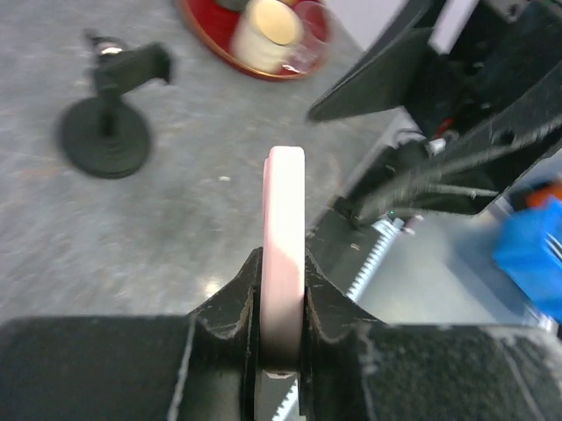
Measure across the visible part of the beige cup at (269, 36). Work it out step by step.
Real span ≈ 9.2 cm
Edge pixels: (240, 20), (293, 50)
Span in pixels = sqrt((293 - 240)^2 + (50 - 20)^2) = 61 px
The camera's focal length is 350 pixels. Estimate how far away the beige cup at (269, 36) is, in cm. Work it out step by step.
Distance from the camera = focal length * real span / span in pixels = 350 * 9.2 / 61 = 52.8 cm
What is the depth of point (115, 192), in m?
0.433
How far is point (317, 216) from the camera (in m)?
0.566
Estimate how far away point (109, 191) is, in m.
0.430
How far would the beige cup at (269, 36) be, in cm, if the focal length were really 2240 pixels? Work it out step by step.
Distance from the camera = focal length * real span / span in pixels = 2240 * 9.2 / 61 = 337.8 cm
